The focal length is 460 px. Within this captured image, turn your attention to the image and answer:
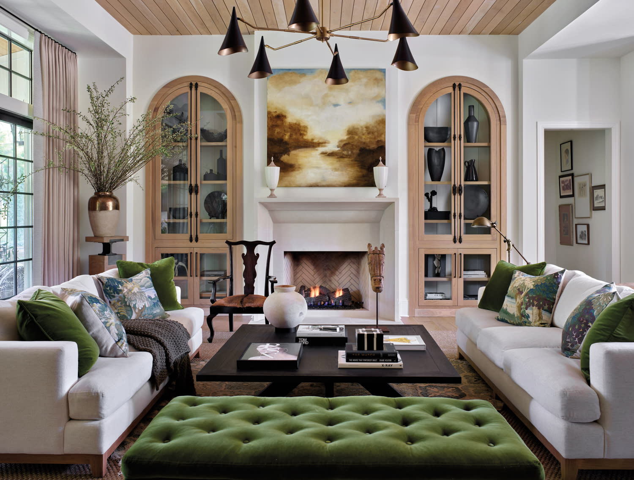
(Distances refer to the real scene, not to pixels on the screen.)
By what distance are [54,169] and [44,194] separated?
0.29m

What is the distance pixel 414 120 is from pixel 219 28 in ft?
7.91

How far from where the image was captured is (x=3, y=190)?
4047 mm

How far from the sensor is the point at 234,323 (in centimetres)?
501

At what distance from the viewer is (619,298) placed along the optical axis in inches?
92.4

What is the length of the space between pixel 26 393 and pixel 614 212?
221 inches

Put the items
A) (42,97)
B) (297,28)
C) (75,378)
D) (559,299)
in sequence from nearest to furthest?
(75,378), (297,28), (559,299), (42,97)

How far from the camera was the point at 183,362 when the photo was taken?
9.15 ft

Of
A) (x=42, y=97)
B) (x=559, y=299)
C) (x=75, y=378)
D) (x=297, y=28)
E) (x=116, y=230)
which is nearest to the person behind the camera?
(x=75, y=378)

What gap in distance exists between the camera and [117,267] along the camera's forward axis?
3414mm

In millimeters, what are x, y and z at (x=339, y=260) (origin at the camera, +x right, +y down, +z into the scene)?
(283, 262, 5758)

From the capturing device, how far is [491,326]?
10.1ft

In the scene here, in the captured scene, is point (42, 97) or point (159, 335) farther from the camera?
point (42, 97)

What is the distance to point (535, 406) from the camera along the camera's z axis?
2.15m

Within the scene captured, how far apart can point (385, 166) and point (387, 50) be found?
1311mm

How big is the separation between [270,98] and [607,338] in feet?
13.6

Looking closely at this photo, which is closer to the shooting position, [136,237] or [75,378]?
[75,378]

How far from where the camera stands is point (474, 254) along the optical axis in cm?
534

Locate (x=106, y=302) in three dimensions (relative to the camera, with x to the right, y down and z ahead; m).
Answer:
(-1.36, 0.40, 2.98)

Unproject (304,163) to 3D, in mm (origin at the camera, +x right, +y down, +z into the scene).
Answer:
(-141, -869, 5219)

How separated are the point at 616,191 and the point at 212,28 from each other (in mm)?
4819

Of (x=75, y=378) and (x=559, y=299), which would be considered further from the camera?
(x=559, y=299)

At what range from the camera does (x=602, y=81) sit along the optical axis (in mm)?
5113
